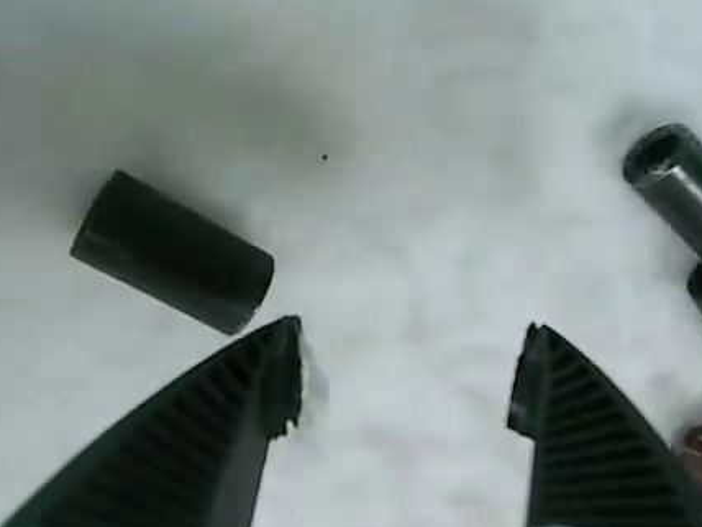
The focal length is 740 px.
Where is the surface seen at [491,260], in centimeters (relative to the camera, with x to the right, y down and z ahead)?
(3.1, -0.1, 16.4)

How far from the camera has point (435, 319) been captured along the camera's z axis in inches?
6.38

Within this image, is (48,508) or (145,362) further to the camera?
(145,362)

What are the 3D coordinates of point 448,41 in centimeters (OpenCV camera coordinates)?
(2.0, -4.6, 15.1)

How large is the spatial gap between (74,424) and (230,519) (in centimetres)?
5.5

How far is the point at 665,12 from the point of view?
0.167m

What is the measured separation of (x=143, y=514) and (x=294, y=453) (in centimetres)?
7.2

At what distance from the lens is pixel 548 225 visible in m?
0.167

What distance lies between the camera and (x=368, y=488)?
0.540 ft

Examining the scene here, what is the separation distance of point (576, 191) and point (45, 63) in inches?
4.48

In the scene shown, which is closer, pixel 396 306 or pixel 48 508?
pixel 48 508

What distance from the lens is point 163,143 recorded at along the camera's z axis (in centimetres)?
13.6

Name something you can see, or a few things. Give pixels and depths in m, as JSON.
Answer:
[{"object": "bench", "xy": [346, 23], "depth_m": 0.143}, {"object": "black sleeve", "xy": [174, 253], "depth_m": 0.127}]

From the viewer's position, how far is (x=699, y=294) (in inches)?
6.95

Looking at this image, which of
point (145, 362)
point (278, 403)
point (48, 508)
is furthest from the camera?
point (145, 362)

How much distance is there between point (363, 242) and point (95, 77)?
0.198 ft

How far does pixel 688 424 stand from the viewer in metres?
0.191

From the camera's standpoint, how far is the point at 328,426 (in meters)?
0.158
